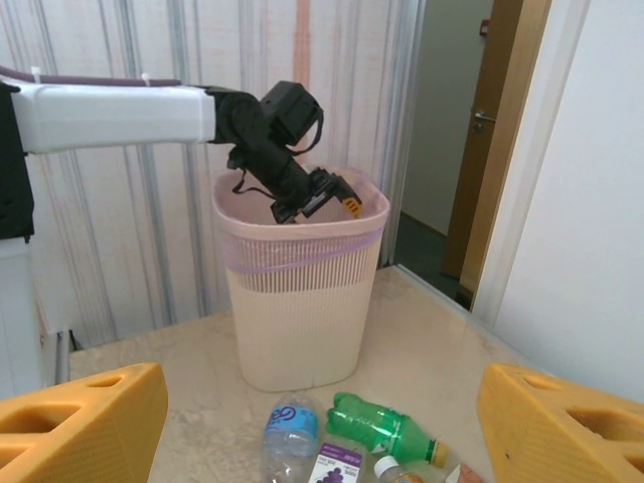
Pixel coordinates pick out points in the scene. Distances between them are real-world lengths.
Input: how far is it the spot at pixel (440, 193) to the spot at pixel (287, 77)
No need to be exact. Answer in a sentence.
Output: It's about 2362 mm.
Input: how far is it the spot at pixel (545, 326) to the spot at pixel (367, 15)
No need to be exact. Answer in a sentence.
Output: It's about 707 mm.
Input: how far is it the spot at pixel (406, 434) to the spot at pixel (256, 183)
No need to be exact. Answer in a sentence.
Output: It's about 425 mm.
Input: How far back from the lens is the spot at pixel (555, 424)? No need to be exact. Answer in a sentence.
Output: That's 65 mm.
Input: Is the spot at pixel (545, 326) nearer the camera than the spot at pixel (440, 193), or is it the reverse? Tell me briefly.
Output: Should be the spot at pixel (545, 326).
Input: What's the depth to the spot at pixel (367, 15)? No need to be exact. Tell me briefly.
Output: Roughly 782 mm.
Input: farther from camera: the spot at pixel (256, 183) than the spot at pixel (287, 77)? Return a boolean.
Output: false
